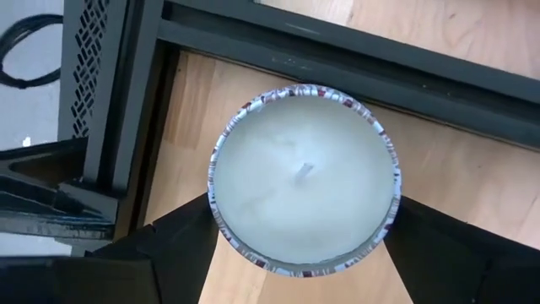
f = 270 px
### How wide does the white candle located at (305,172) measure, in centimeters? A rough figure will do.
6

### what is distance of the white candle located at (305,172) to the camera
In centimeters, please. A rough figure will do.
9

